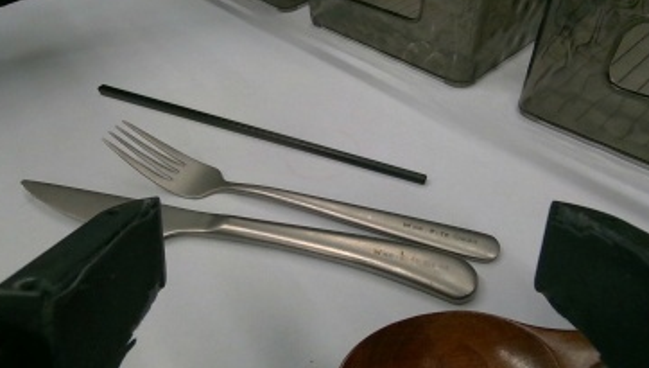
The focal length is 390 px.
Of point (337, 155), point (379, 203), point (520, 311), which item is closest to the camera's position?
point (520, 311)

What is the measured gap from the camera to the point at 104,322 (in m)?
0.06

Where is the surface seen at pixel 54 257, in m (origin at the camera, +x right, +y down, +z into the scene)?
(-0.041, 0.011, 0.057)

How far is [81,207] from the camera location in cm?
19.2

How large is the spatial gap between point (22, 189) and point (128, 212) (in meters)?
0.20

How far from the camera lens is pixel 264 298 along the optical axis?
0.500 ft

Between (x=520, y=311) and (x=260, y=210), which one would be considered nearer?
(x=520, y=311)

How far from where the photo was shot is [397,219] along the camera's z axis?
168 millimetres

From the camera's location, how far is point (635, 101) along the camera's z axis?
0.16 metres

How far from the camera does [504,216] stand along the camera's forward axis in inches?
6.55

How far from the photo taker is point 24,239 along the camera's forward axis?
0.620 feet

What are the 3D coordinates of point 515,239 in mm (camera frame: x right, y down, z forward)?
(76, 22, 158)

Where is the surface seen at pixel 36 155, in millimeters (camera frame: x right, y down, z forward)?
(-181, -18, 236)

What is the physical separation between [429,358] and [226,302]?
0.255ft

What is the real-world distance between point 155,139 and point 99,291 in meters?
0.19

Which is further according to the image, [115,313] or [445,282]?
[445,282]

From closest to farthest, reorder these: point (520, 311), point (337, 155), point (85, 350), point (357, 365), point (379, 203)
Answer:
1. point (85, 350)
2. point (357, 365)
3. point (520, 311)
4. point (379, 203)
5. point (337, 155)

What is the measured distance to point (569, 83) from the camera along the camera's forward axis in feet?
0.59

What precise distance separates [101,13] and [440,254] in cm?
41.6

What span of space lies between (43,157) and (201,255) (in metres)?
0.14

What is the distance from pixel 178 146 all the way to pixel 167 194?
0.127ft

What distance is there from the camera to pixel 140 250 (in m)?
0.07

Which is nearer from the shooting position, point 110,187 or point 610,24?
point 610,24
